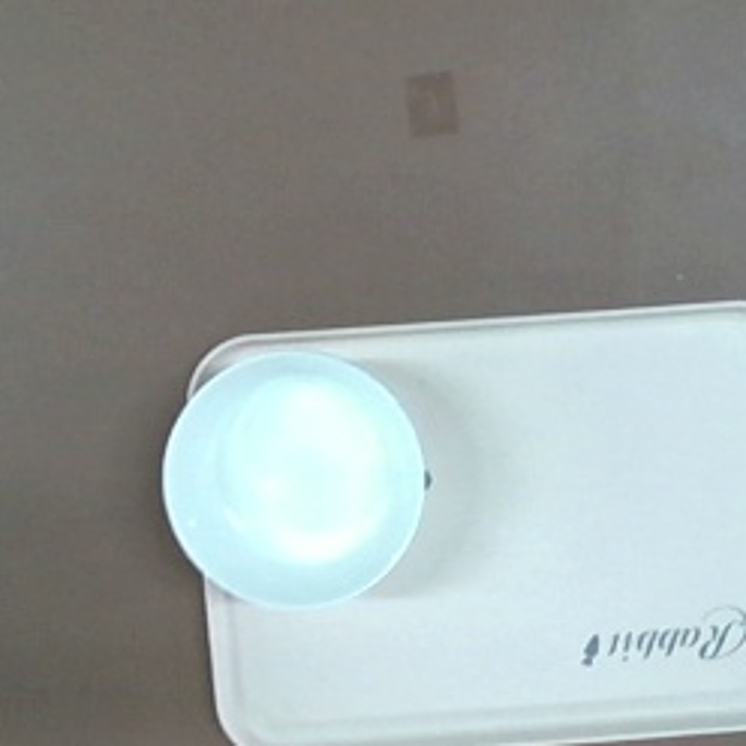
the bowl at x=290, y=473 z-depth: 568mm
the bowl at x=290, y=473 width estimate: 119mm
